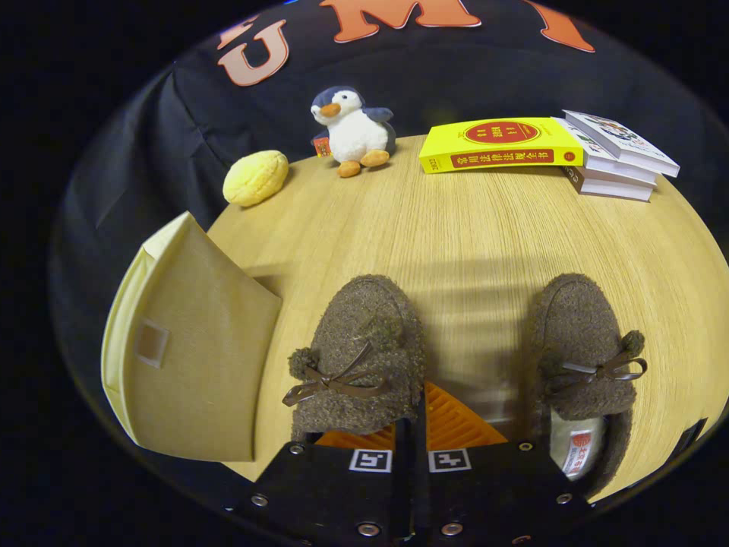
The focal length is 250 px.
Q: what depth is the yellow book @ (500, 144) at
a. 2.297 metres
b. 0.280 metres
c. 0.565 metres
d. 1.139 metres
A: b
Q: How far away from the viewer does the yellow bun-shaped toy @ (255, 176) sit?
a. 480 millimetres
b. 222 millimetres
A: a
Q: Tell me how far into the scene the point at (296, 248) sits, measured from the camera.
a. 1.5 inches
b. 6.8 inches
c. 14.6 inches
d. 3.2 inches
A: c
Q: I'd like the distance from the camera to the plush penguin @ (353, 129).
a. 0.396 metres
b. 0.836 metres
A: a
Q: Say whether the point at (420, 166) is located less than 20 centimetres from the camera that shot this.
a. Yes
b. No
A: b
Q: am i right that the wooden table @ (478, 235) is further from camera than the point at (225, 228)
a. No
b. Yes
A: a
